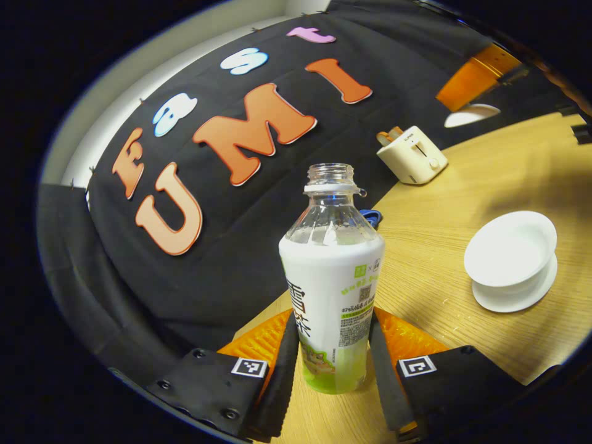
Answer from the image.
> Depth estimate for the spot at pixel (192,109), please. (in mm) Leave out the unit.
589
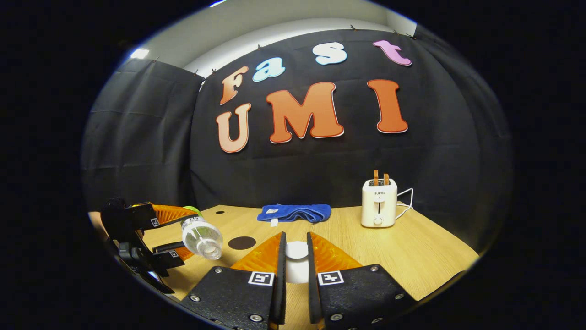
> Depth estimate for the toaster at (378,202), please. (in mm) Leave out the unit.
361
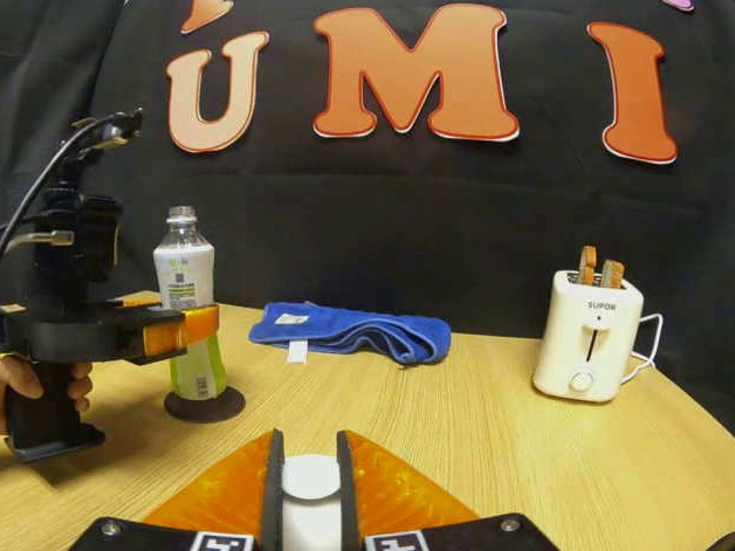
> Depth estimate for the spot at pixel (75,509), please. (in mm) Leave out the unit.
152
